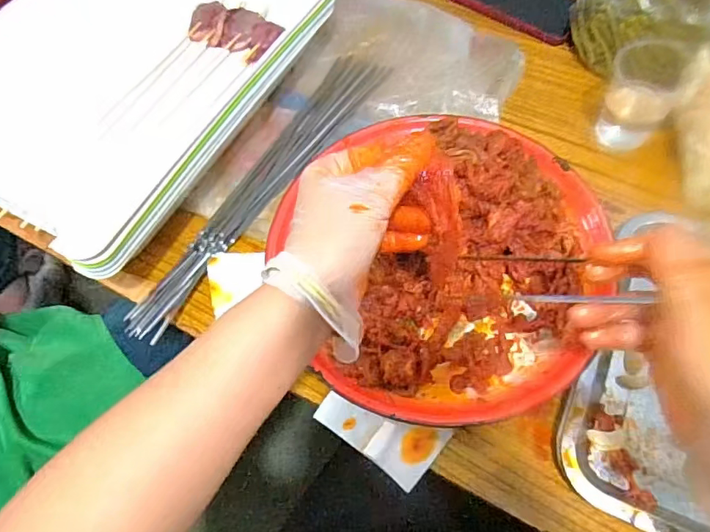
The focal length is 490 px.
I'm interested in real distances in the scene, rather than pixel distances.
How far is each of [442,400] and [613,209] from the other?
9.76 inches

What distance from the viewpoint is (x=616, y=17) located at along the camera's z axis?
0.489 meters

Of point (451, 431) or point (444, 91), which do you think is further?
point (444, 91)

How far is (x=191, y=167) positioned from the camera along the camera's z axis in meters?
0.431

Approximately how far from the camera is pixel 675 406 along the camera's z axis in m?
0.265

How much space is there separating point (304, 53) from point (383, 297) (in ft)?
1.095

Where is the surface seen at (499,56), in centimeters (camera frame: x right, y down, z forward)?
(15.9, -23.0, 54.1)

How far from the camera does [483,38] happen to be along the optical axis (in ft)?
1.820

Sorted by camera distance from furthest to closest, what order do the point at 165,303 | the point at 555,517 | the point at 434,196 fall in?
the point at 165,303, the point at 555,517, the point at 434,196

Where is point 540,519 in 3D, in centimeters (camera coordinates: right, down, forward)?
(13.3, 18.2, 35.4)

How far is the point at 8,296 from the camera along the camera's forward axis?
0.925 meters

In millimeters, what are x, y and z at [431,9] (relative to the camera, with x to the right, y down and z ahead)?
(90, -302, 581)

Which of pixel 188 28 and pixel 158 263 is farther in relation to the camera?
pixel 188 28

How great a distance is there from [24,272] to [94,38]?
631 mm

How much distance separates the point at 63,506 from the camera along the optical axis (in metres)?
0.224

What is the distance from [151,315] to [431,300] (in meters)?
0.248

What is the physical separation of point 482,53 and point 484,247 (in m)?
0.259

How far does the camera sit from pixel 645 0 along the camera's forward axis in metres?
0.467

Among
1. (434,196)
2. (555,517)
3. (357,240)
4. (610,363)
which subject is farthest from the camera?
(610,363)

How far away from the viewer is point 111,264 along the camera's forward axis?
15.63 inches

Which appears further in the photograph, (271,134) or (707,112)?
(271,134)

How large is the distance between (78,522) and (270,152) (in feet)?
1.251

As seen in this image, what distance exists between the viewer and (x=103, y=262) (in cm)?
38.9
